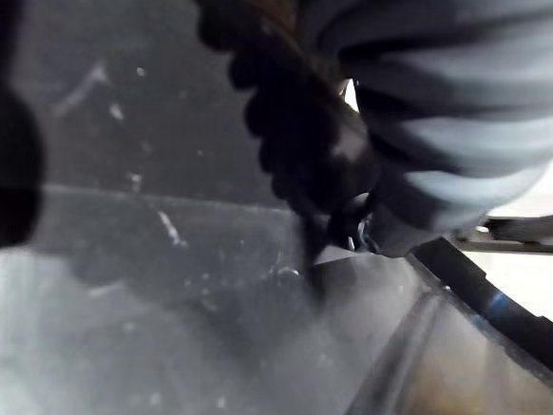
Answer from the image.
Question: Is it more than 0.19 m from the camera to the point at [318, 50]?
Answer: no

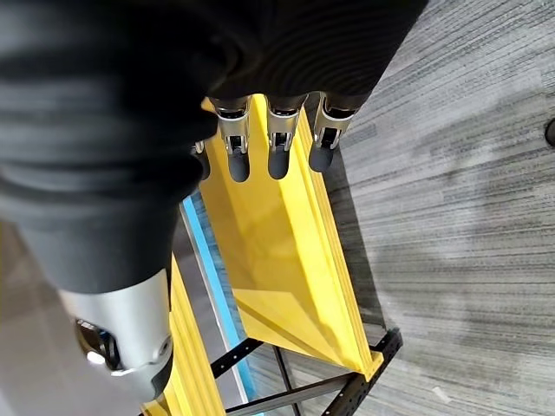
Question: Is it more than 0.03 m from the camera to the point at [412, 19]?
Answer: yes

